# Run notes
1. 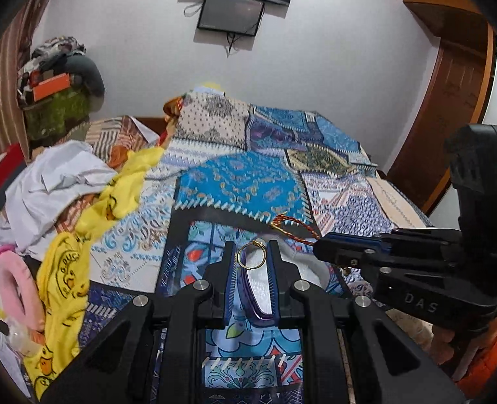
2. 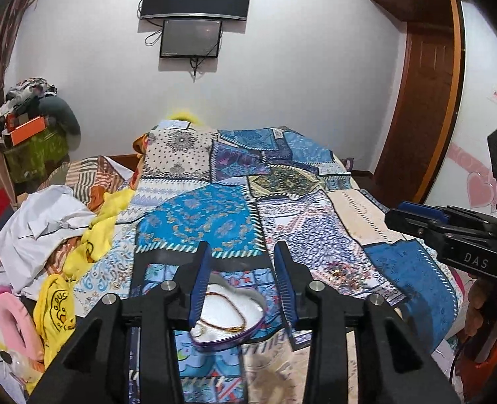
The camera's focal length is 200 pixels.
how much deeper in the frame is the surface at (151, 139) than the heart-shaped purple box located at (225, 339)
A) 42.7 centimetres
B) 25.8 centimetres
A

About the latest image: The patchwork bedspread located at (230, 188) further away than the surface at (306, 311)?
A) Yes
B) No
A

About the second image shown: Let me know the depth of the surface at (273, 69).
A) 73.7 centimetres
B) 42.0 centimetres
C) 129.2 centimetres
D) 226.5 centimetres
C

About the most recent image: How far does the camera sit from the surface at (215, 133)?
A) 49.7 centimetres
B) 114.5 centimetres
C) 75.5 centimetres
C

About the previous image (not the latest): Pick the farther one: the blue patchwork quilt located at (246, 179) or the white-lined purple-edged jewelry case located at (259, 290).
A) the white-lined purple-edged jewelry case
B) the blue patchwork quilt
B

